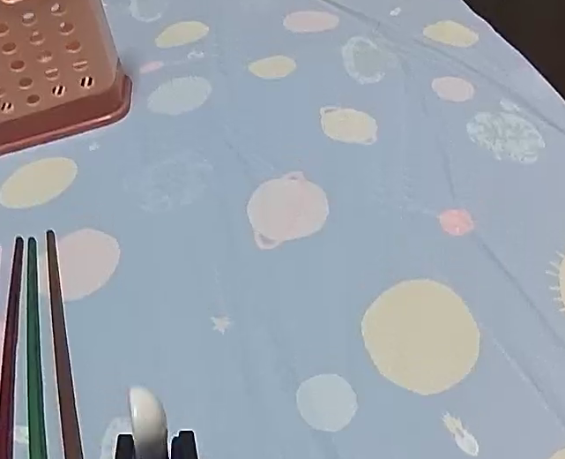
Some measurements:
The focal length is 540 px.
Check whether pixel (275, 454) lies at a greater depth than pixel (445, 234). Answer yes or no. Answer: no
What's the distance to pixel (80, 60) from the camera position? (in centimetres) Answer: 32.4 cm
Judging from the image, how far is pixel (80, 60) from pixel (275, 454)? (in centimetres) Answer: 26.6 cm
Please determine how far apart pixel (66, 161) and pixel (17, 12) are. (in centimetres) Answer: 10.1 cm
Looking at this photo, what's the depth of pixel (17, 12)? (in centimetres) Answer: 28.1 cm
